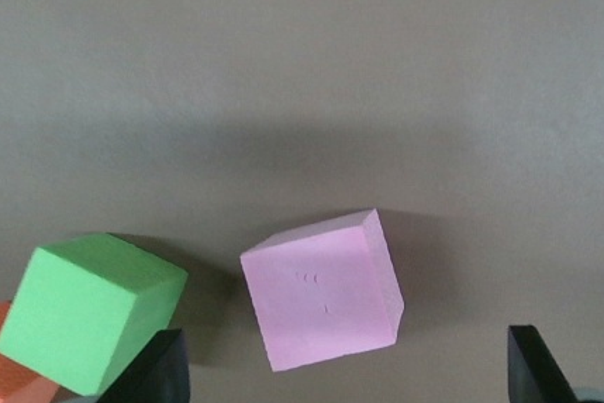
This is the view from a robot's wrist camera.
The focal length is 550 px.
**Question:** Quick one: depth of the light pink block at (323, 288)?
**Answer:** 25.9 centimeters

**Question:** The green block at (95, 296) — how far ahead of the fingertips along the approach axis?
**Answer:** 10.8 centimeters

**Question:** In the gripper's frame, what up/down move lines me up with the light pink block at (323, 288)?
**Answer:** down 2.4 centimeters

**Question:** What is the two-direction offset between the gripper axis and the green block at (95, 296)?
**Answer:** left 13.5 centimeters, down 3.4 centimeters

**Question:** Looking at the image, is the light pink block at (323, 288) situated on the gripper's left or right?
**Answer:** left

